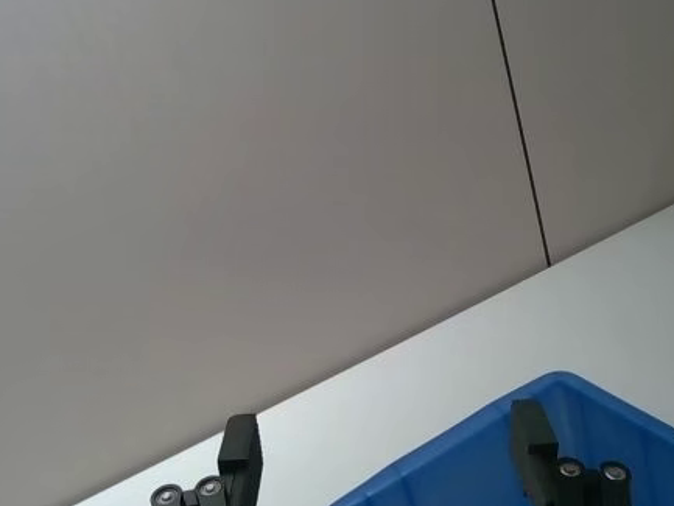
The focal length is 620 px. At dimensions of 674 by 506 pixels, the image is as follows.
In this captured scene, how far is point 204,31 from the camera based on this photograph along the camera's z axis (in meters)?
0.492

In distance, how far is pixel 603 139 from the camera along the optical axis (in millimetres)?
661

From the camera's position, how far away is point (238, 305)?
0.555 meters

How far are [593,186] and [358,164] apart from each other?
0.936ft

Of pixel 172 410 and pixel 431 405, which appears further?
pixel 172 410

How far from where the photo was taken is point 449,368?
0.553 m

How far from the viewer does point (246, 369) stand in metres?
0.572

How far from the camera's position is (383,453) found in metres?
0.476

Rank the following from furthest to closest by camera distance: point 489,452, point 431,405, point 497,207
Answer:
point 497,207 → point 431,405 → point 489,452

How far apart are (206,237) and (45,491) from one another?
0.252 meters

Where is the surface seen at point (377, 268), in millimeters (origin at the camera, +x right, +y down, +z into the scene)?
(40, 15, 598)

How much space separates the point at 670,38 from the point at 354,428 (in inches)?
21.44

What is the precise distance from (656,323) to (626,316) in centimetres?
2.6

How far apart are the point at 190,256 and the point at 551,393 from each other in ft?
1.016

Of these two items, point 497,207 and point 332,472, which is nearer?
point 332,472

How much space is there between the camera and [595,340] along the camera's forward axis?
20.64 inches

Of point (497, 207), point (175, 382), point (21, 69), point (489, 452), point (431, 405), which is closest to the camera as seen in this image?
point (489, 452)

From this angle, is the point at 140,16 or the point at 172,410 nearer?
the point at 140,16

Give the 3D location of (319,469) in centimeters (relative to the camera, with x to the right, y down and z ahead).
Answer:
(-1.3, 16.7, 48.3)

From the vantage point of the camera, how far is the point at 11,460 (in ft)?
1.683

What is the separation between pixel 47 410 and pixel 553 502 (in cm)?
46.8

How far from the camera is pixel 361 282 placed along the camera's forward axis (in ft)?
1.953

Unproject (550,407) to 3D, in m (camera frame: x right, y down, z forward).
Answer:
(0.132, 0.095, 0.381)
